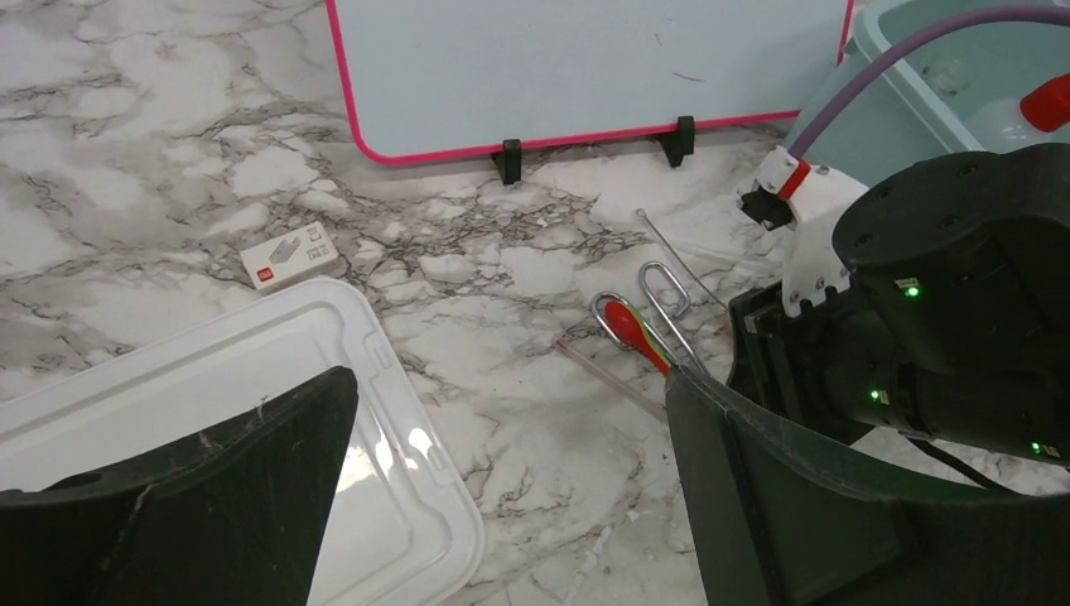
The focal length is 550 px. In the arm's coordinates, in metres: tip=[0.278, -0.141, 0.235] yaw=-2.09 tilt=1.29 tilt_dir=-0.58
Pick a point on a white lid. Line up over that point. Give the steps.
White lid: pixel (403, 537)
Going straight down, the gripper lands at: (454, 472)
Gap right in the picture ≈ -0.028 m
Gap up in the picture ≈ -0.038 m
Picture right, in the arm's axes = (cos(yaw), sin(yaw)) = (cos(-2.09), sin(-2.09)) = (-0.496, -0.868)
Picture up, in the arm's axes = (-sin(yaw), cos(yaw)) = (0.868, -0.496)
Move = gap right × picture right + gap up × picture up = -0.028 × (-0.496, -0.868) + (-0.038) × (0.868, -0.496) = (-0.019, 0.043) m
Target = tip + move = (0.278, -0.141) + (-0.019, 0.043) = (0.259, -0.098) m
Length of the move = √((-0.019)² + 0.043²) = 0.047 m
Lined up already (within 0.02 m)? 0.047 ≥ 0.02, so no
